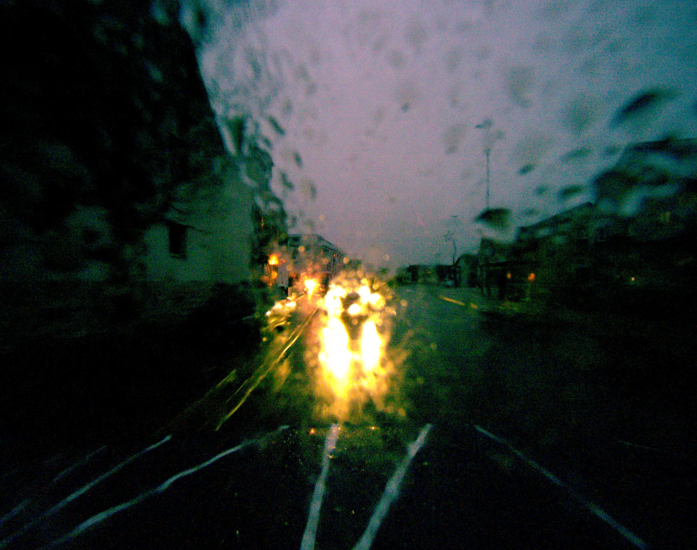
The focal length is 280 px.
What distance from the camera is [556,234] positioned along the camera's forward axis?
1666 inches

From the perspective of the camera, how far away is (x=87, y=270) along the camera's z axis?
19.8 ft

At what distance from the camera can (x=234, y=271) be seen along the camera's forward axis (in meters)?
15.9

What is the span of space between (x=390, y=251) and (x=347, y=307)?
373 inches

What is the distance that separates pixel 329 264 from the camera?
66.4 metres

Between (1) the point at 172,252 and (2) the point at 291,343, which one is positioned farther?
(1) the point at 172,252

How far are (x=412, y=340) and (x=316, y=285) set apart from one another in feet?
104

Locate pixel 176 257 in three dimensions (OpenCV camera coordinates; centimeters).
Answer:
(-619, -64, 970)

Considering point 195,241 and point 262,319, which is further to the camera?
point 195,241

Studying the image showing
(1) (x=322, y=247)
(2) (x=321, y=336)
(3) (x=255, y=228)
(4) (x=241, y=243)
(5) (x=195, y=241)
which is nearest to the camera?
(2) (x=321, y=336)

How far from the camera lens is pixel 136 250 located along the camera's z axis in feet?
25.0

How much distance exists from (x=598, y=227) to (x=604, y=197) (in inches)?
116

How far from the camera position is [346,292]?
13.3m

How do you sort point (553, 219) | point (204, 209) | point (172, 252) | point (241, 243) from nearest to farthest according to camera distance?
1. point (204, 209)
2. point (172, 252)
3. point (241, 243)
4. point (553, 219)

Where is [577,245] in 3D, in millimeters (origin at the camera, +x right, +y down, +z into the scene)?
(32853, -4206, 41786)

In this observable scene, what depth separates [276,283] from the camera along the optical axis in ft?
78.3

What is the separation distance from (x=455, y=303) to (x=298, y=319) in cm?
979

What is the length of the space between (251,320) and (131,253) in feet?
14.6

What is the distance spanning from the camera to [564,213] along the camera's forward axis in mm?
45867

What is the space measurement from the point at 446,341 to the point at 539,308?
4.66 meters

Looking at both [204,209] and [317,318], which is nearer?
[204,209]

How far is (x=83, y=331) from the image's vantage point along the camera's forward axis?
5.88 m

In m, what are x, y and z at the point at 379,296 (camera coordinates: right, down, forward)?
(2.32, 1.71, 21.44)
